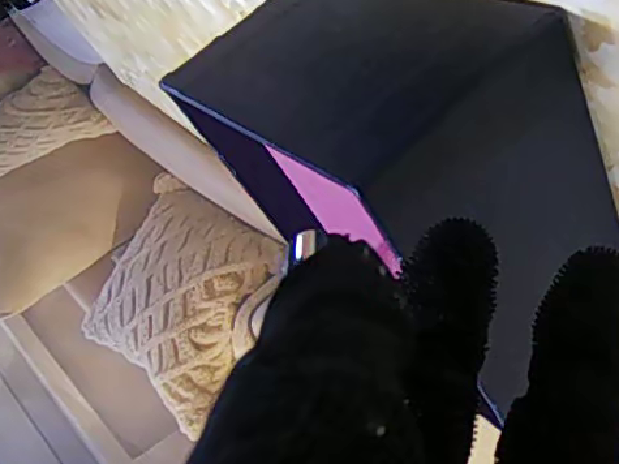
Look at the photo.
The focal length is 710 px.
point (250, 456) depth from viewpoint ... 7.4 centimetres
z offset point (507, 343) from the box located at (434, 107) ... 4.1 centimetres
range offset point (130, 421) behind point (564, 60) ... 41.1 centimetres
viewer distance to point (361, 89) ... 20.2 centimetres
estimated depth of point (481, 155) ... 18.5 centimetres
